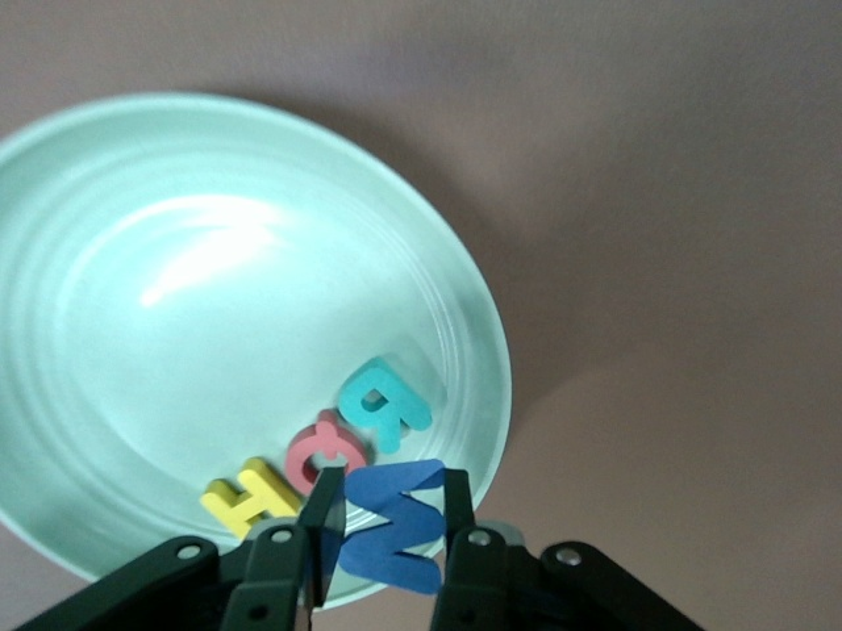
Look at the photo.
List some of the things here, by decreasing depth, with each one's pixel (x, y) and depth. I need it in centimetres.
1. yellow letter H: [263, 492], 20.6 cm
2. mint green plate: [187, 281], 18.4 cm

